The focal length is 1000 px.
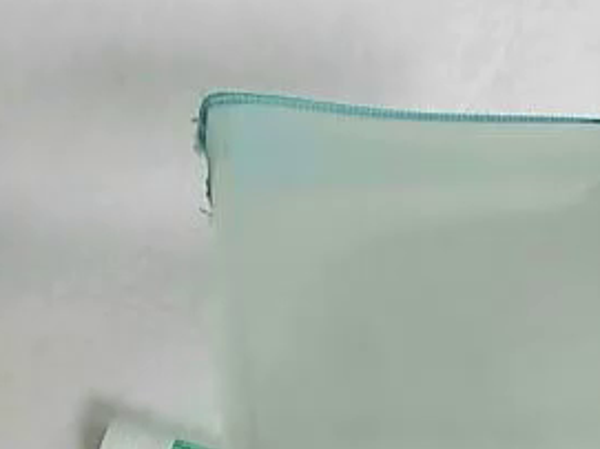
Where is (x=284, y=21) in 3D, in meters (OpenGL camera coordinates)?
(-0.006, 0.078, -0.395)

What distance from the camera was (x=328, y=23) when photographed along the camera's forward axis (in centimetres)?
39.7

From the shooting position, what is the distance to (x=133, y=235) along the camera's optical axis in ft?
1.163

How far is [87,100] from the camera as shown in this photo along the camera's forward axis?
1.216 ft

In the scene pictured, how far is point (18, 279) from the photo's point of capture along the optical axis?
1.124 ft

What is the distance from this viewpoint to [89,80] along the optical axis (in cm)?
37.3

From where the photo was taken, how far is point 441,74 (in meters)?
0.397

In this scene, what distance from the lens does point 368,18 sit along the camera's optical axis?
0.401 metres

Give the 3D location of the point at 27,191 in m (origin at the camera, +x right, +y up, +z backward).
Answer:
(-0.096, 0.012, -0.355)

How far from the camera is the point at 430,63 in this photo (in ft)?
1.306

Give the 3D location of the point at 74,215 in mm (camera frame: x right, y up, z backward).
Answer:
(-80, 3, -354)

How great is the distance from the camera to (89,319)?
0.341 m
